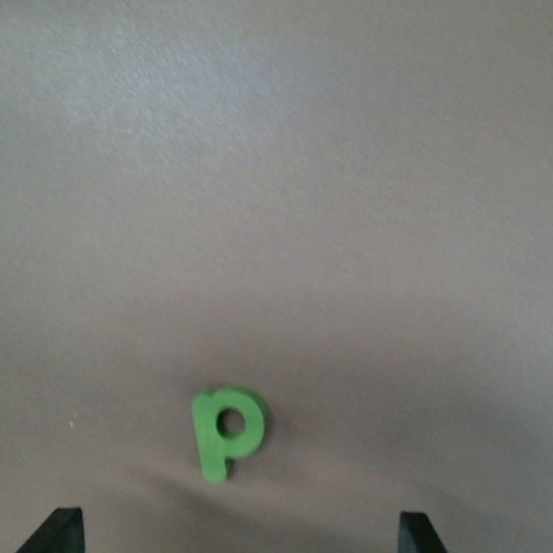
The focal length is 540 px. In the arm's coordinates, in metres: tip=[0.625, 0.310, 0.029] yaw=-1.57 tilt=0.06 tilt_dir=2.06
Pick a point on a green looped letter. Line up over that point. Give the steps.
Green looped letter: pixel (220, 445)
Spot straight below the gripper: (255, 480)
Offset right in the picture ≈ -0.011 m
Offset up in the picture ≈ 0.016 m
Picture right, in the arm's axes = (cos(yaw), sin(yaw)) = (cos(-1.57), sin(-1.57)) = (0.001, -1.000)
Picture up, in the arm's axes = (-sin(yaw), cos(yaw)) = (1.000, 0.001)
Move = offset right × picture right + offset up × picture up = -0.011 × (0.001, -1.000) + 0.016 × (1.000, 0.001) = (0.016, 0.011) m
Target = tip + move = (0.625, 0.310) + (0.016, 0.011) = (0.641, 0.321) m
Length of the move = √(0.016² + 0.011²) = 0.019 m
Already lined up (within 0.02 m)? 0.019 < 0.02, so yes
